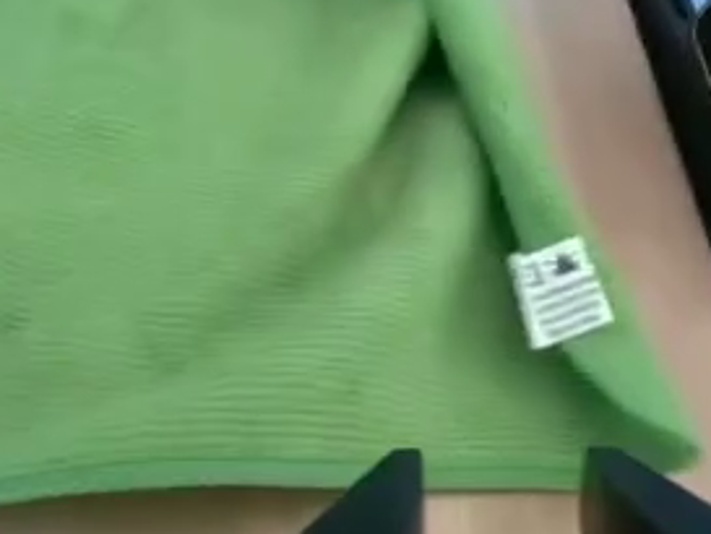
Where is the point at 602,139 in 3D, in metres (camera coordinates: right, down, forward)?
(0.076, -0.039, 0.259)

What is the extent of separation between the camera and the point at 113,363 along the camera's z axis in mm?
153

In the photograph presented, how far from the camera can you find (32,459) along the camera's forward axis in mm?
138

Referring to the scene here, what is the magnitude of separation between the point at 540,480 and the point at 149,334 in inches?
3.32

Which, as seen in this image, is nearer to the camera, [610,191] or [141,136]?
[141,136]

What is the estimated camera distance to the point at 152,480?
5.43 inches

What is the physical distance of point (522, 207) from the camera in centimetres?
21.0

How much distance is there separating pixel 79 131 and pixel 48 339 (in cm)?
5.1

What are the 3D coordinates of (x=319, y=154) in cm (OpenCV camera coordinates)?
(-0.8, -2.6, 20.5)

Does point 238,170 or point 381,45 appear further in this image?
point 381,45

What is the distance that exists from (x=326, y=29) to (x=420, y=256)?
74 mm

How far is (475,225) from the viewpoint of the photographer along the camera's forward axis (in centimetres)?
21.2

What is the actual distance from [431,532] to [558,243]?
82 millimetres

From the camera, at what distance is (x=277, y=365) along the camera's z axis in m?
0.17

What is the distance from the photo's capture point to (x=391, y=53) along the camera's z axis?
23.8 cm

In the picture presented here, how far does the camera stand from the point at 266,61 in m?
0.22

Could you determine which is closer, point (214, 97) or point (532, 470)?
point (532, 470)

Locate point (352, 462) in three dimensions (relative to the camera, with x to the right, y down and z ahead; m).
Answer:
(0.000, 0.037, 0.158)

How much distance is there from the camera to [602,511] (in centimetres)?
8.5

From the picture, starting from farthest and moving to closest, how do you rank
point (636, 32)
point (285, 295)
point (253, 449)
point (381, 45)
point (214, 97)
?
point (636, 32)
point (381, 45)
point (214, 97)
point (285, 295)
point (253, 449)

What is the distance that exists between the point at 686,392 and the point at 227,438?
12.0 centimetres

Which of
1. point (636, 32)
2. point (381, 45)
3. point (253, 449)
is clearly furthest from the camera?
point (636, 32)
